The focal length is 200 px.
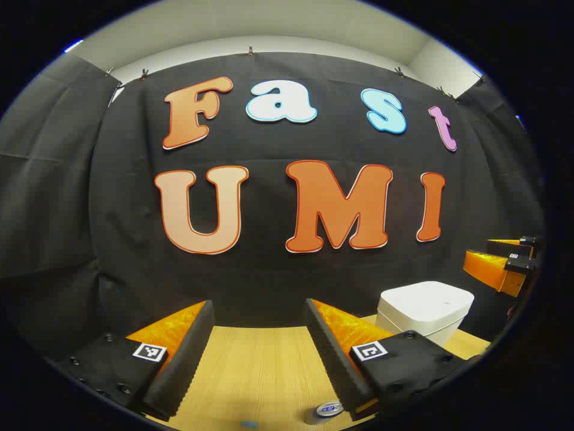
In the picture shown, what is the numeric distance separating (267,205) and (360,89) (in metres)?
0.64

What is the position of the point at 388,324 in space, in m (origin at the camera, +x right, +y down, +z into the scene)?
(0.233, 0.259, 0.307)

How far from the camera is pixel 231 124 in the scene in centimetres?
52.8

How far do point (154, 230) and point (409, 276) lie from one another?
0.90 meters

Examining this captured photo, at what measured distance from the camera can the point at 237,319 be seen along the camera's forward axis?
1.818 feet

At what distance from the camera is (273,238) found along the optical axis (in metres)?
0.56

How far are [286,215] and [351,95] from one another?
1.888 feet

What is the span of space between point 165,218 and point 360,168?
25.42 inches

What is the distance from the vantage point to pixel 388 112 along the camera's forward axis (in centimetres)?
54.4

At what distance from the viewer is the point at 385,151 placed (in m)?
0.55

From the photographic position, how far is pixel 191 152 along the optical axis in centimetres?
52.2

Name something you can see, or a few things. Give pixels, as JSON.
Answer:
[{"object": "wooden desktop", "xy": [259, 370]}, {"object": "pop can", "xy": [328, 409]}]

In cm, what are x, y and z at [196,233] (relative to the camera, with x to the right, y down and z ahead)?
(-27.3, 6.3, 53.1)

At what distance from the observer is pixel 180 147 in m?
0.52

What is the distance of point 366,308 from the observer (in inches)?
23.21
